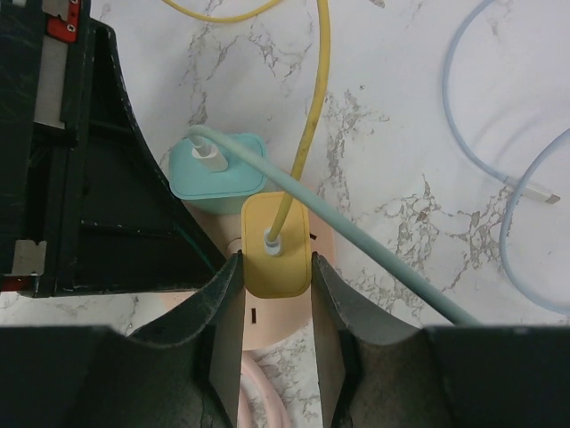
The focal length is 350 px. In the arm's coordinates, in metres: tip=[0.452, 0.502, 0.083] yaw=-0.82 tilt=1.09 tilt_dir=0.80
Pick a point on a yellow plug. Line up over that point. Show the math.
Yellow plug: pixel (272, 276)
Going straight down, the gripper lands at: (278, 263)
Error right in the picture ≈ -0.001 m
Error up in the picture ≈ -0.006 m
Picture right, in the arm's axes = (cos(yaw), sin(yaw)) = (cos(-0.82), sin(-0.82)) = (0.682, -0.731)
Picture up, in the arm's axes = (-sin(yaw), cos(yaw)) = (0.731, 0.682)
Move = error right × picture right + error up × picture up = -0.001 × (0.682, -0.731) + (-0.006) × (0.731, 0.682) = (-0.005, -0.003) m
Goal = tip + move = (0.452, 0.502) + (-0.005, -0.003) = (0.447, 0.499) m
Length of the move = √((-0.005)² + (-0.003)²) = 0.006 m
Lined up before the move (within 0.02 m)? 0.006 < 0.02, so yes
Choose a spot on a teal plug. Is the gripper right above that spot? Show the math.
Teal plug: pixel (218, 192)
Going straight down, the gripper lands at: (278, 263)
Error right in the picture ≈ -0.024 m
Error up in the picture ≈ 0.029 m
Picture right, in the arm's axes = (cos(yaw), sin(yaw)) = (cos(-0.82), sin(-0.82)) = (0.682, -0.731)
Picture up, in the arm's axes = (-sin(yaw), cos(yaw)) = (0.731, 0.682)
Move = error right × picture right + error up × picture up = -0.024 × (0.682, -0.731) + 0.029 × (0.731, 0.682) = (0.005, 0.037) m
Goal = tip + move = (0.452, 0.502) + (0.005, 0.037) = (0.457, 0.539) m
Length of the move = √(0.005² + 0.037²) = 0.037 m
Lined up (within 0.02 m)? 0.037 ≥ 0.02, so no
